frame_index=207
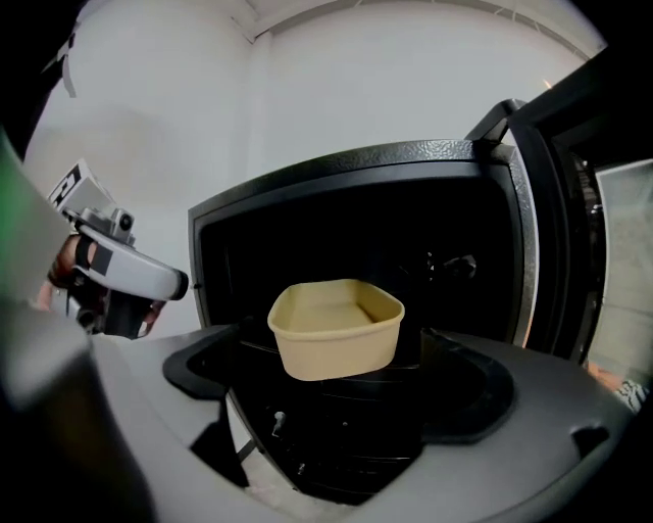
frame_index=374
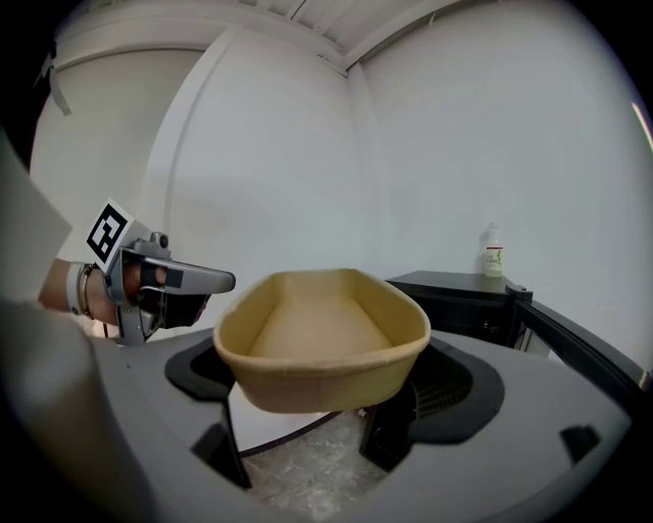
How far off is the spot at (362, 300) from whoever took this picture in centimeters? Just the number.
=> 15.9
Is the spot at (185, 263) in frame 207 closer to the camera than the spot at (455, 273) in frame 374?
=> Yes
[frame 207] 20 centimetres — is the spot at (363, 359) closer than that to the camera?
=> Yes
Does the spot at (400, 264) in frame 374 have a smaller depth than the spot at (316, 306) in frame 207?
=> No
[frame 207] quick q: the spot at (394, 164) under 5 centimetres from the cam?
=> No
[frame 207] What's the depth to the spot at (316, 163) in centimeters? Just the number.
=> 11.6
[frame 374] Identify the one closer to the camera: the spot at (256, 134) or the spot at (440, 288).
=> spot at (440, 288)
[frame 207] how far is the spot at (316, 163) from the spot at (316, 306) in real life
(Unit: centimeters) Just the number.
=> 20.3
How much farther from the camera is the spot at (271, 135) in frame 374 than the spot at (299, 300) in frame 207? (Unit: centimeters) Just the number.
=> 31.7
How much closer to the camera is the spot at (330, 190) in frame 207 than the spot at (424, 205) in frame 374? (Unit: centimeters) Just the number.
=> 54.1
